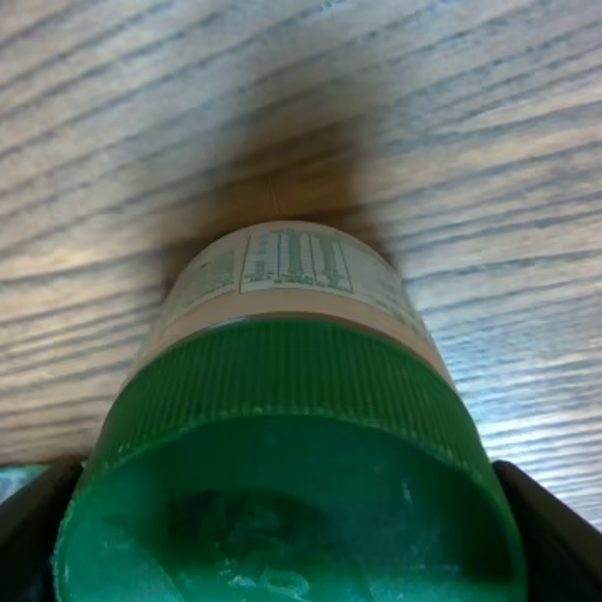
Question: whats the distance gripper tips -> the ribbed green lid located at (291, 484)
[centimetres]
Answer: about 3.2 cm

